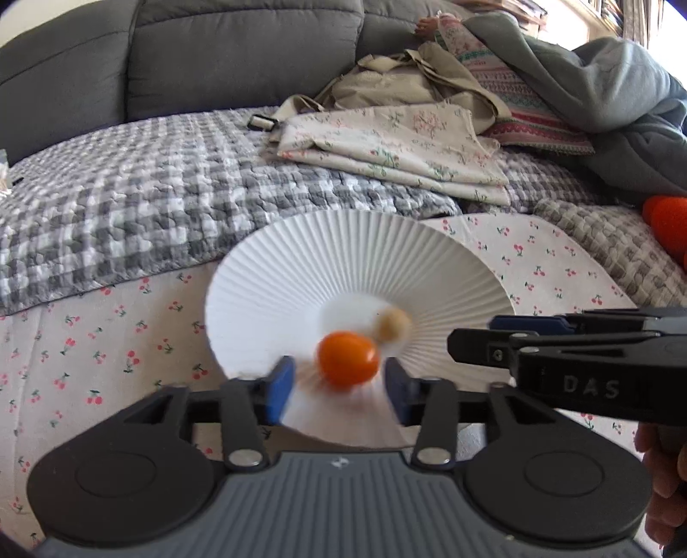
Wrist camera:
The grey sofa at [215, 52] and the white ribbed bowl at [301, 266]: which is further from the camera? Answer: grey sofa
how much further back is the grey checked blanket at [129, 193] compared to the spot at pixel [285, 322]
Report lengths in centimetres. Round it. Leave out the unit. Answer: 4
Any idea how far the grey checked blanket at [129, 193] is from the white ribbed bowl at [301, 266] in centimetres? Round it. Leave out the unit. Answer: 20
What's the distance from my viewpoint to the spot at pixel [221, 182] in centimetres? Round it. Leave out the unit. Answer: 30
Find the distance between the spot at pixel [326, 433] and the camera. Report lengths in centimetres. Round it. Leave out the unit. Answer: 14
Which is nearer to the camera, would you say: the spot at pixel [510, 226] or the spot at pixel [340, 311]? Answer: spot at pixel [340, 311]
